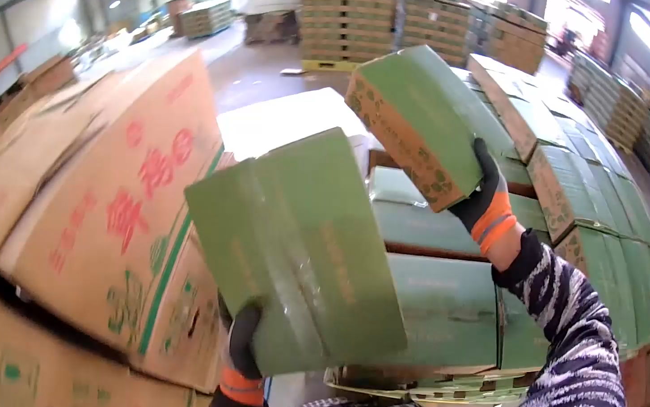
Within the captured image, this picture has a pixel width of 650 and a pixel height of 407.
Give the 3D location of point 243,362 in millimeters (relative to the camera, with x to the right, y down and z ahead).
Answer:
(-97, 191, 281)

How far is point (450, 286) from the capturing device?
1.370ft

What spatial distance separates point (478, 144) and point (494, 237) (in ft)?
0.459

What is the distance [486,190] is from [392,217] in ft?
0.664

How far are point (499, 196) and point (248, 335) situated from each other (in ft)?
1.217

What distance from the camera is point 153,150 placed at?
0.410 m

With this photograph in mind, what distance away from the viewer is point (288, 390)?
1140 mm

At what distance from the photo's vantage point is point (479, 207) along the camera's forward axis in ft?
1.169

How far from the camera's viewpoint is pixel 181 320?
19.51 inches

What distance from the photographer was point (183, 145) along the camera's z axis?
513 millimetres

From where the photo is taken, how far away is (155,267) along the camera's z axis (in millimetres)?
414

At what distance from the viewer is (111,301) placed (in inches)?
11.45

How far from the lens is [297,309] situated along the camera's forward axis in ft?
0.894

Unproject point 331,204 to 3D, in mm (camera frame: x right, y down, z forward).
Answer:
(6, 1, 256)

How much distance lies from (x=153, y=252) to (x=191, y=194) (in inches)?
8.88

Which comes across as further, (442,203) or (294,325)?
(442,203)

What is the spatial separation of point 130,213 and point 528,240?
577 millimetres

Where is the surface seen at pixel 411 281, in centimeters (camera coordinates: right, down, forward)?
(14.1, 12.4, 41.6)

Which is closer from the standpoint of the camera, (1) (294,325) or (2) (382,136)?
(1) (294,325)

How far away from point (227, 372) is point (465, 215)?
0.410 metres
